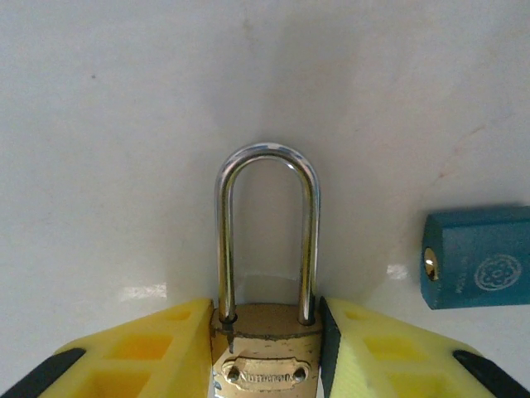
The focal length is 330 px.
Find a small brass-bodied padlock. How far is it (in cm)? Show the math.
Position in the image: (266, 347)
Edge pixels: (219, 270), (315, 270)
Size in pixels = 315 - 219 = 96 px
Physical size ~ 2.4 cm
Distance = focal length * physical size / size in pixels = 330 * 2.4 / 96 = 8.2 cm
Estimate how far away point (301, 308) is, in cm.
8.5
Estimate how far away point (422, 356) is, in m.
0.063
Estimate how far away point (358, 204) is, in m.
0.080
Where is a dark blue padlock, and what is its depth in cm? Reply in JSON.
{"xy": [475, 250], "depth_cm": 7.3}
